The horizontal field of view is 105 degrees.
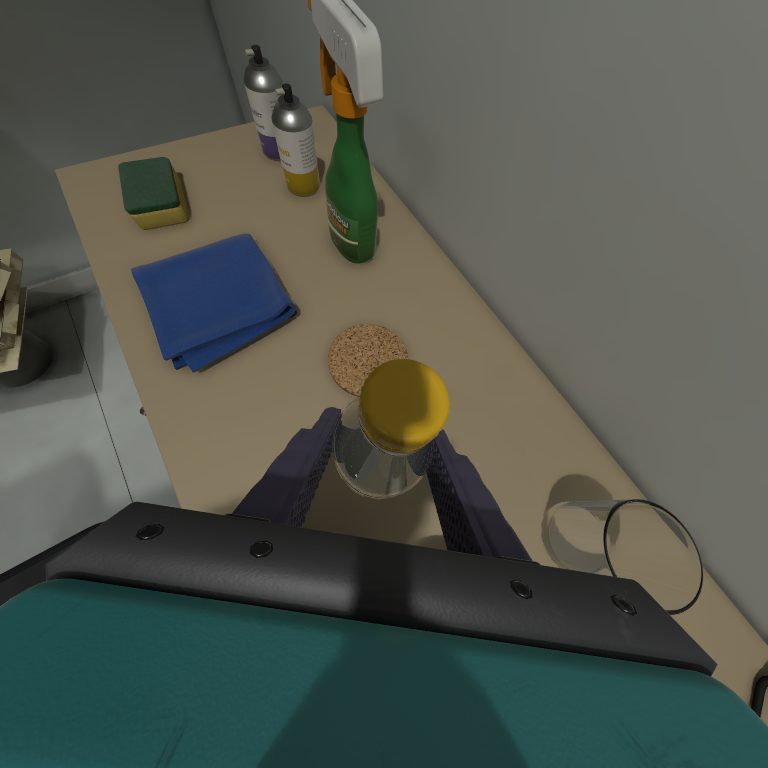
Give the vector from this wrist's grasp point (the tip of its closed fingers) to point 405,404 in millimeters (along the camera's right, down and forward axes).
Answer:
(8, -27, -110)

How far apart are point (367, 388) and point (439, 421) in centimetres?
2.6

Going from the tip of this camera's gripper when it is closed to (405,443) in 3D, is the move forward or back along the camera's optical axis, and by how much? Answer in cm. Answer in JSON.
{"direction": "back", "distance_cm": 11.4}

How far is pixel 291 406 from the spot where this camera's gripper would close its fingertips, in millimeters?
167

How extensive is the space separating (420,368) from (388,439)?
2.7 cm

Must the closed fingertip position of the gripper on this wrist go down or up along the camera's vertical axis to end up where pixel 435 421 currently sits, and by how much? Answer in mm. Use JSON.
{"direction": "up", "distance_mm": 22}

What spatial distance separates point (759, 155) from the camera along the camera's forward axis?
0.545 feet

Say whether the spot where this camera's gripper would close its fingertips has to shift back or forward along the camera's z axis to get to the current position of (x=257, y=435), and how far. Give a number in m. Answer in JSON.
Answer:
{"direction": "forward", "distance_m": 0.115}

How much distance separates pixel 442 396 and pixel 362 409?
0.089ft

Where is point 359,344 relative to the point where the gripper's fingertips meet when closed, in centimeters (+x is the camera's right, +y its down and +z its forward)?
(-2.9, -8.4, 15.9)

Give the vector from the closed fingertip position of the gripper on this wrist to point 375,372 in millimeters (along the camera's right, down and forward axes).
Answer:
(-2, -38, -107)

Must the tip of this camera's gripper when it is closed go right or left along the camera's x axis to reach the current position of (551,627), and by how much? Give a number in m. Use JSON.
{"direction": "right", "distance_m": 0.035}

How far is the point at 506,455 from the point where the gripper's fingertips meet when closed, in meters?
0.20

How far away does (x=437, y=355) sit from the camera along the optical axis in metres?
0.38

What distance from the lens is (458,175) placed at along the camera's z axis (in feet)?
1.16

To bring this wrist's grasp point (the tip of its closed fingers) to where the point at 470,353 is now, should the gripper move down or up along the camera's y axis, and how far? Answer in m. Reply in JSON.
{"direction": "up", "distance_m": 0.074}

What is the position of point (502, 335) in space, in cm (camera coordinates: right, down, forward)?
(16.2, -6.6, 39.6)

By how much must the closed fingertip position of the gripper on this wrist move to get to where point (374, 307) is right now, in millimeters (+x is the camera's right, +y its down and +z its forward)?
(-12, -138, 188)

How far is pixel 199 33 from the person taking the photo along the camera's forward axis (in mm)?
830

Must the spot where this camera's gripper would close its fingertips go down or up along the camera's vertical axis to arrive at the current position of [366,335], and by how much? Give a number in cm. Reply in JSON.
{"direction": "up", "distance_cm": 9.6}
